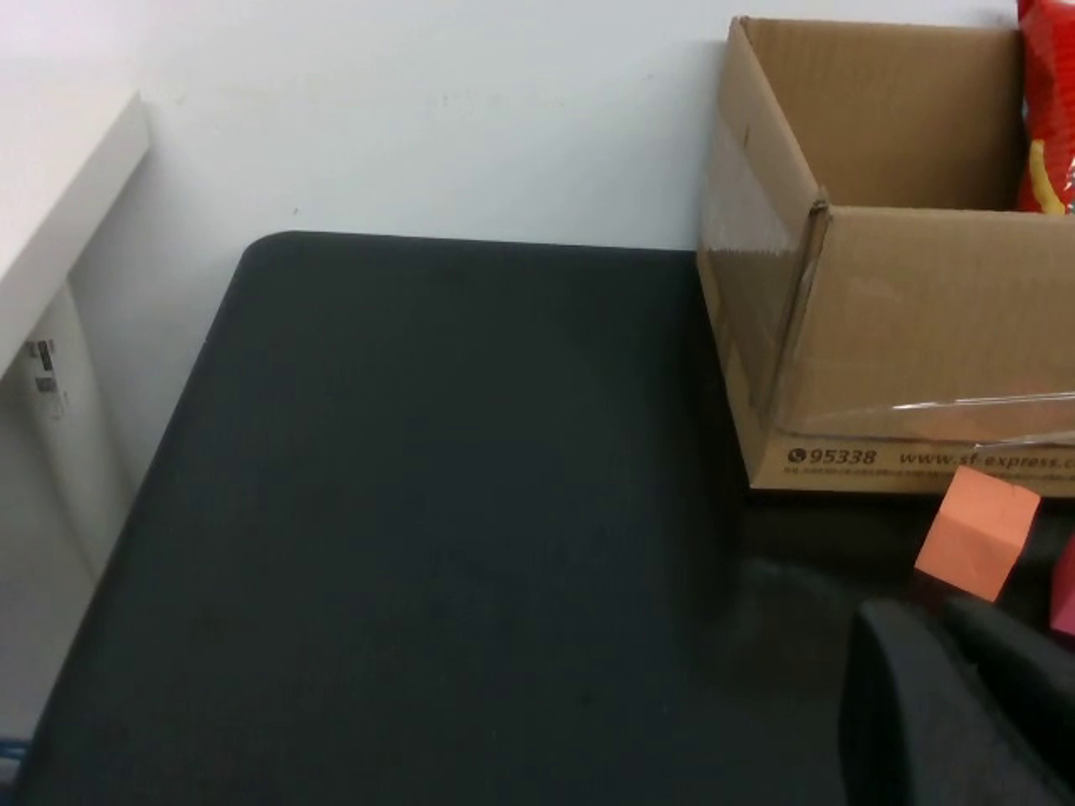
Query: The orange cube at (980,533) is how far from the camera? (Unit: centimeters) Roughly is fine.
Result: Roughly 42 centimeters from the viewpoint.
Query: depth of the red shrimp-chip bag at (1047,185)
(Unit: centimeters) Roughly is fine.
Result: About 51 centimeters.
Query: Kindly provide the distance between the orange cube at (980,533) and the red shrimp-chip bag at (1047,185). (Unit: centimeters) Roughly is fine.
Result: Best guess: 20 centimeters.
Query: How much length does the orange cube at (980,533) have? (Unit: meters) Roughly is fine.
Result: Approximately 0.05 meters.
